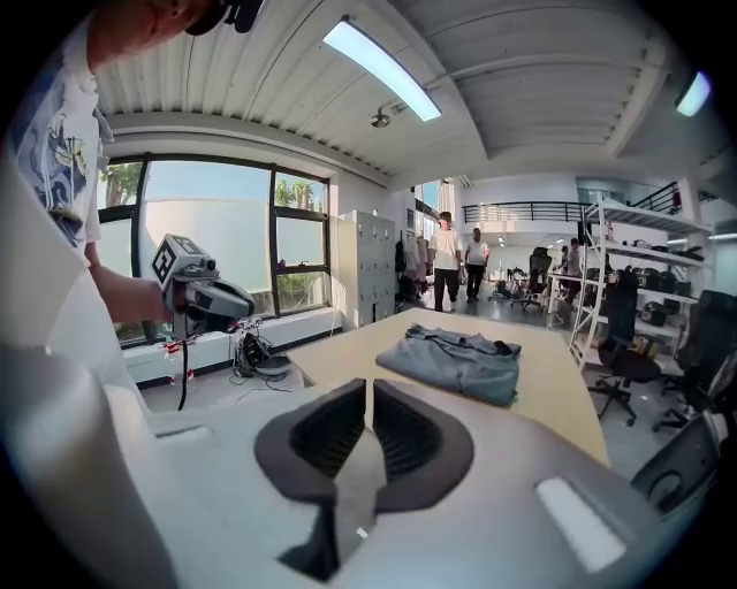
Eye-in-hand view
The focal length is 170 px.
What is the distance between the camera and the spot at (457, 390) in meters? Number only.
Answer:
0.40
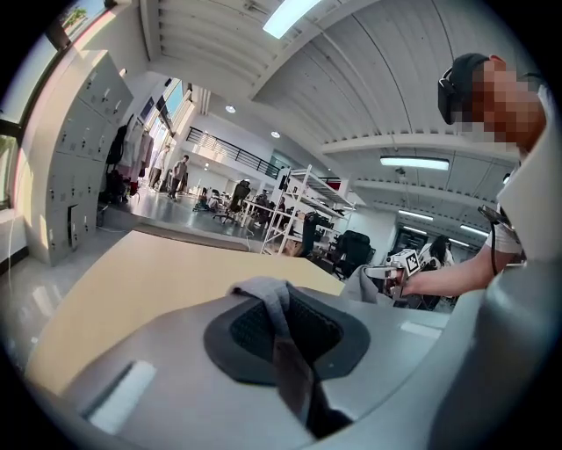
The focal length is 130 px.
What is the distance between the camera and the spot at (342, 184) in meters? Number only.
Answer:
3.74
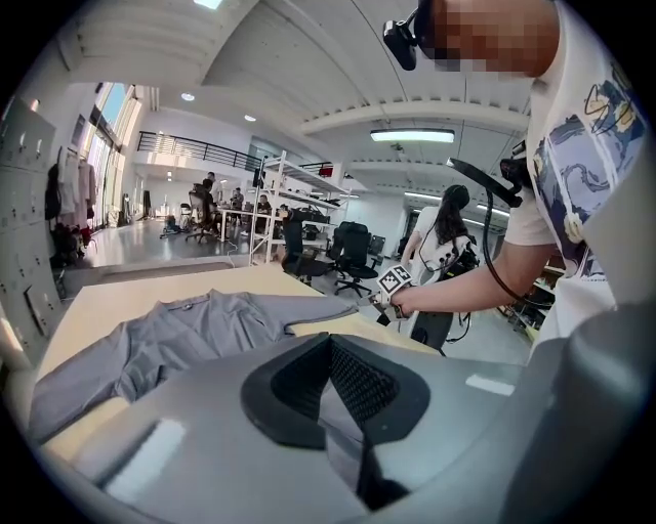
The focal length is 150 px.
What is the distance between the camera and the spot at (368, 236) in meters? Number only.
Answer:
2.59
